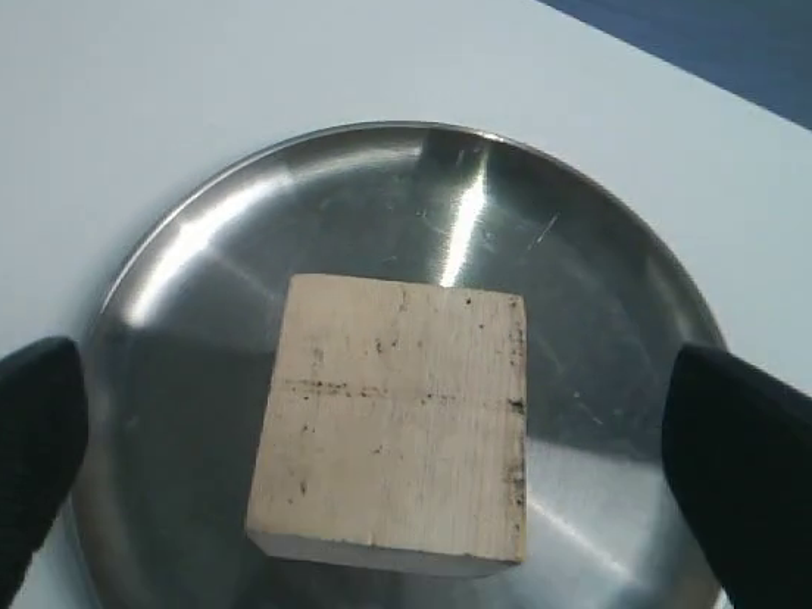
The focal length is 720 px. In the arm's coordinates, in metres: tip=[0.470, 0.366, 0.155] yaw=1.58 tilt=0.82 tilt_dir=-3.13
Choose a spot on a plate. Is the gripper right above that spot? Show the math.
Plate: pixel (424, 203)
Where the gripper would land: (364, 498)
Offset right in the picture ~ 0.029 m
Offset up in the picture ~ 0.141 m
Picture right, in the arm's axes = (cos(yaw), sin(yaw)) = (cos(1.58), sin(1.58)) = (-0.009, 1.000)
Picture up, in the arm's axes = (-sin(yaw), cos(yaw)) = (-1.000, -0.009)
Move = offset right * picture right + offset up * picture up = 0.029 * (-0.009, 1.000) + 0.141 * (-1.000, -0.009) = (-0.141, 0.028) m
Goal = tip + move = (0.470, 0.366) + (-0.141, 0.028) = (0.329, 0.394) m
Length of the move = sqrt((-0.141)**2 + 0.028**2) = 0.144 m
Lined up (within 0.02 m)? 0.144 >= 0.02, so no
